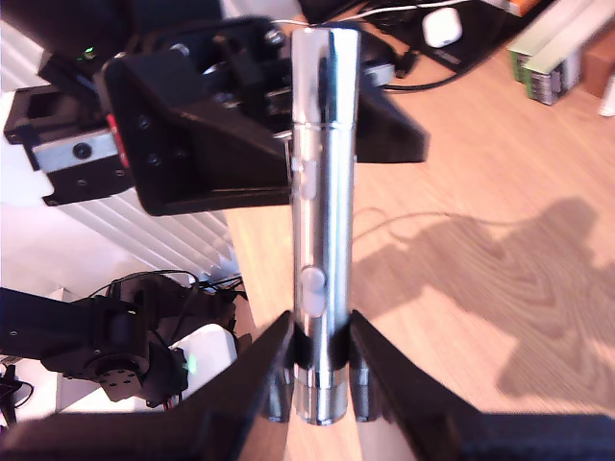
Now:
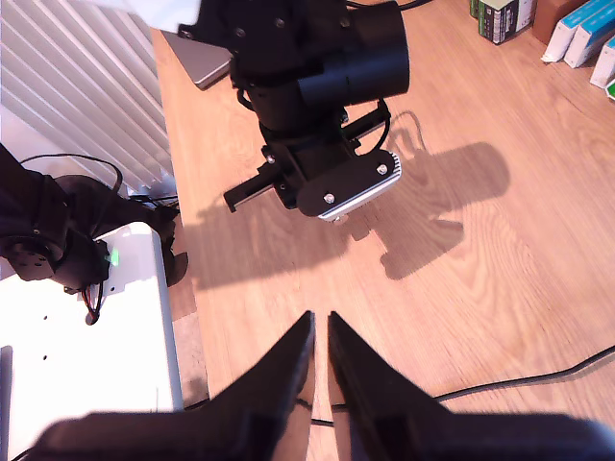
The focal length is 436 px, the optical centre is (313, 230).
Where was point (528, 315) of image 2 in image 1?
out of view
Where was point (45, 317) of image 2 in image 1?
hidden
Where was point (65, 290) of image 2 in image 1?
[148, 404]
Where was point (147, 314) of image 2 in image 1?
hidden
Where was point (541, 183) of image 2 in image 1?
out of view
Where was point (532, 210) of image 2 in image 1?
out of view
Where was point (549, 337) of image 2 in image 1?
out of view
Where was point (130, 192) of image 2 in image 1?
[191, 281]
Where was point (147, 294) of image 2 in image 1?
hidden
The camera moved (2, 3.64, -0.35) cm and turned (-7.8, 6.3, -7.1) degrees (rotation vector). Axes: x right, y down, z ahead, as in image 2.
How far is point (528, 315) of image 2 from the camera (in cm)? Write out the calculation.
In image 1: out of view, so can't triangulate
Depth ≈ 37.7 cm
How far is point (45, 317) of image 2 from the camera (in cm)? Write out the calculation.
In image 1: hidden, so can't triangulate
Depth ≈ 53.1 cm
